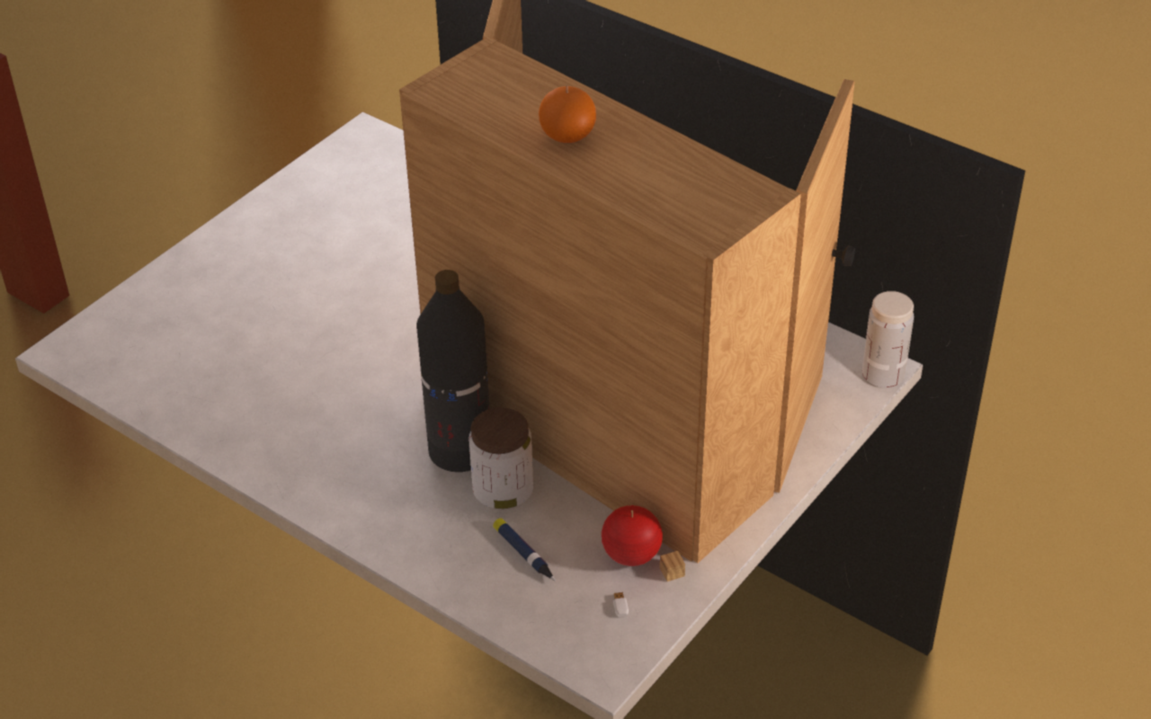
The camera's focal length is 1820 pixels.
The bottle seen at <451, 371> appears at a camera distance of 2.4 m.
The depth of the cube seen at <672, 566> is 2.3 m.
The range from the camera to the plug seen at <620, 605> is 2.3 m.
The bottle seen at <451, 371> lies at a distance from the plug seen at <620, 605> of about 0.4 m.
Looking through the camera, point <584, 602> is about 2.3 m away.
From the camera's viewpoint, the farther of the marker seen at <522, 547> and point <348, 181> is point <348, 181>.
The z-distance from the camera to point <390, 505> is 2.4 m.
